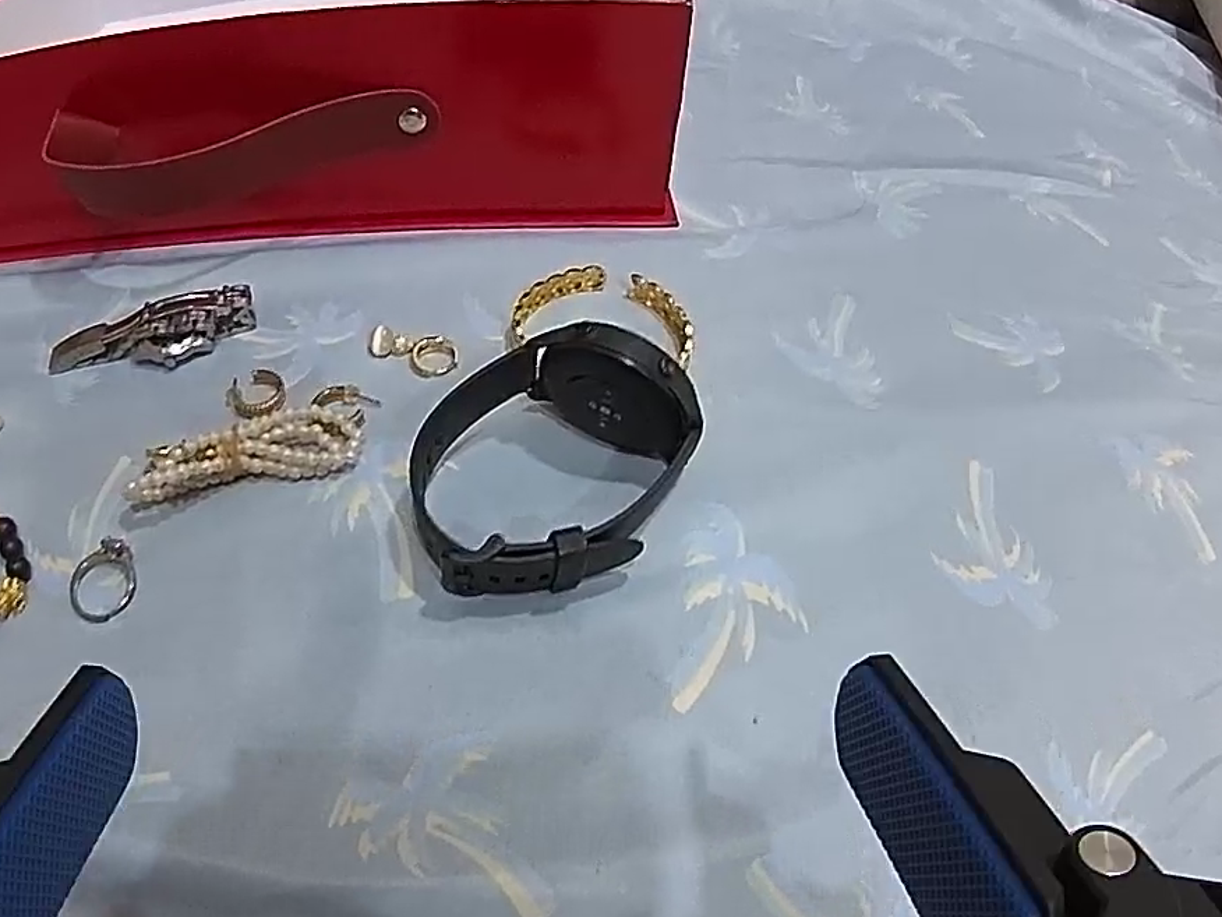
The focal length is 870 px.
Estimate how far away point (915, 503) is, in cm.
23.8
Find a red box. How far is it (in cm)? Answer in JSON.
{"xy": [380, 41], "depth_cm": 26.7}
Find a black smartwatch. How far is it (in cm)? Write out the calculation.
Position in the image: (596, 374)
Edges: (502, 355), (610, 570)
Apparent size = sqrt((610 - 502)**2 + (570 - 355)**2) = 241 px
Physical size ~ 6.7 cm
Distance = focal length * physical size / apparent size = 870 * 6.7 / 241 = 24.2 cm
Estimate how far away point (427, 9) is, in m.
0.258
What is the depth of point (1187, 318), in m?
0.293
